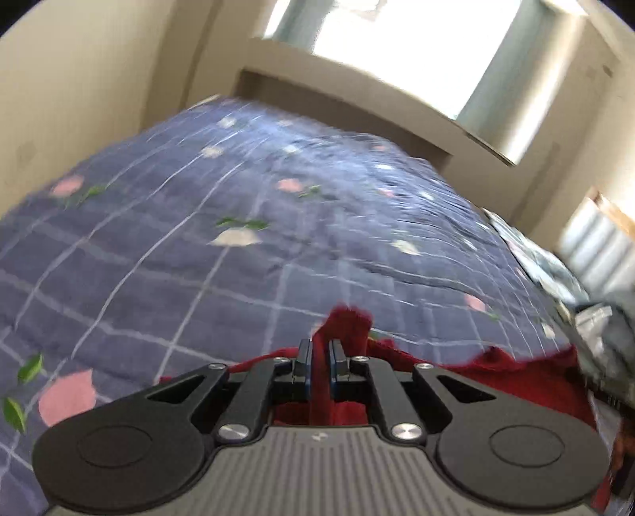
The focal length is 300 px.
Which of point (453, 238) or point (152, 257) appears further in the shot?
point (453, 238)

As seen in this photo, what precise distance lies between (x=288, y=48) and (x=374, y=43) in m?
0.789

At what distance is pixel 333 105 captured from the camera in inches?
60.56

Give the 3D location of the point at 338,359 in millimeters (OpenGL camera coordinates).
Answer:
(7, -33, -111)

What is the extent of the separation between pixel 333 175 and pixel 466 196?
1.512m

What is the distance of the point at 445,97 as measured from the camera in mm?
1762

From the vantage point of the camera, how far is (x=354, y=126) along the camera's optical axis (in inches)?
63.47

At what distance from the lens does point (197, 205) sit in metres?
0.325

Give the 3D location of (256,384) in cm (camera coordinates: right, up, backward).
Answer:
(-1.9, -3.3, -8.2)

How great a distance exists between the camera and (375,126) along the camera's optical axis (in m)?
1.593

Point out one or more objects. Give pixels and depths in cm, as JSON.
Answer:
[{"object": "blue checked bedspread", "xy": [237, 278], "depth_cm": 26.3}, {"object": "dark red garment", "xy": [495, 369], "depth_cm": 26.8}]

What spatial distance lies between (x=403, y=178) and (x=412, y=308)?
608mm

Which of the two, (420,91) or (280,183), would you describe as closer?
(280,183)

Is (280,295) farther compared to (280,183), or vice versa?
(280,183)

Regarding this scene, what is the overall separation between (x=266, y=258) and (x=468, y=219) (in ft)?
2.327

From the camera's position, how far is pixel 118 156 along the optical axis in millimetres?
338

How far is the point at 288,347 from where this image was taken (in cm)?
22.5

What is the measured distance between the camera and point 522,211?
5.861 feet
